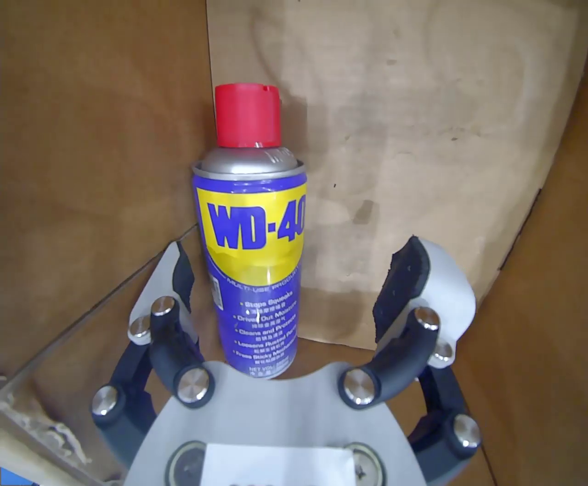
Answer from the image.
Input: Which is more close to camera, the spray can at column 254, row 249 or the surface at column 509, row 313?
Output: spray can at column 254, row 249
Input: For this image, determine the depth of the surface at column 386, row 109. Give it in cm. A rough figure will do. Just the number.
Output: 12
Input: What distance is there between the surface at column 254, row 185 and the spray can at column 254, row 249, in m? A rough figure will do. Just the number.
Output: 0.03
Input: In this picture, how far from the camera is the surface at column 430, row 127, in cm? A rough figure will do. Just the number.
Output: 12
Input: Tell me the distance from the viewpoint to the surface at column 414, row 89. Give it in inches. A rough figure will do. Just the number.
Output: 5
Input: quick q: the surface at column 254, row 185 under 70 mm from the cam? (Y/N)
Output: N
